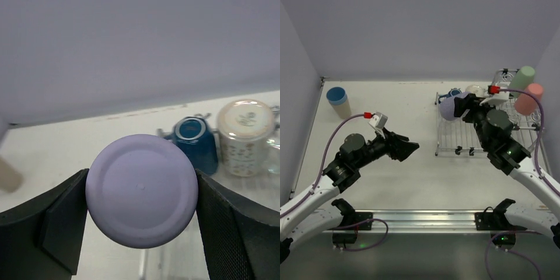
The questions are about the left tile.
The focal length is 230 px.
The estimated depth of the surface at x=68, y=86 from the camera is 0.694m.
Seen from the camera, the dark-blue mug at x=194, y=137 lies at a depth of 0.369m.
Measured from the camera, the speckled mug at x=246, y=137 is 0.333m away.
